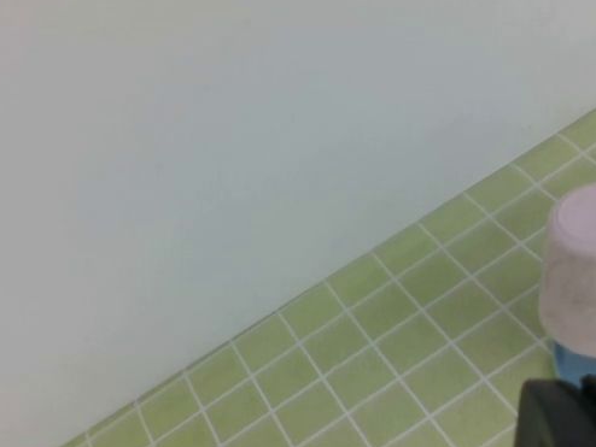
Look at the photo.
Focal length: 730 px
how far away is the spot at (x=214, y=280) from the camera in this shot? Relative to the camera, the spot at (x=214, y=280) sits at a depth of 52.8 cm.
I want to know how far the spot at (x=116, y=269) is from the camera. As far as I can tell, the spot at (x=116, y=269) is 48.2 cm from the camera.
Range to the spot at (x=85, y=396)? The range from the camera to the spot at (x=85, y=396) is 53.2 cm.
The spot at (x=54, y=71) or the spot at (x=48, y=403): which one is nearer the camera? Of the spot at (x=54, y=71) and the spot at (x=48, y=403), the one in front from the camera's view is the spot at (x=54, y=71).
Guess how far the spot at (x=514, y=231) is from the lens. The spot at (x=514, y=231) has a depth from the camera of 57.5 cm.
